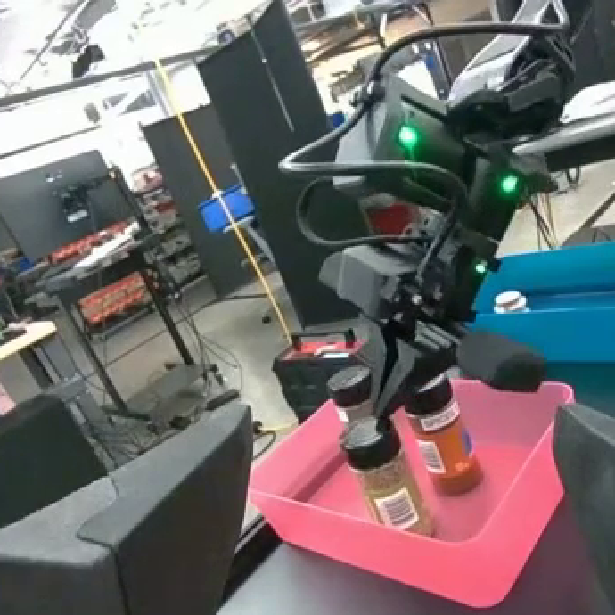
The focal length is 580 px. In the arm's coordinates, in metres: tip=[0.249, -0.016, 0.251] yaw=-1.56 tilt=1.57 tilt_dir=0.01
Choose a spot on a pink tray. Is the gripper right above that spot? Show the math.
Pink tray: pixel (489, 535)
Going straight down, the gripper lands: below the image
Offset right in the image: about 0.013 m
Offset up in the image: about 0.202 m
Image right, in the arm's axes = (cos(yaw), sin(yaw)) = (cos(-1.56), sin(-1.56)) = (0.011, -1.000)
Image up, in the arm's axes = (-sin(yaw), cos(yaw)) = (1.000, 0.011)
Move = offset right * image right + offset up * image up = 0.013 * (0.011, -1.000) + 0.202 * (1.000, 0.011) = (0.202, -0.011) m
Goal = tip + move = (0.249, -0.016) + (0.202, -0.011) = (0.451, -0.027) m
Distance to move = sqrt(0.202^2 + (-0.011)^2) = 0.202 m
Lined up (within 0.02 m)? 0.202 >= 0.02, so no
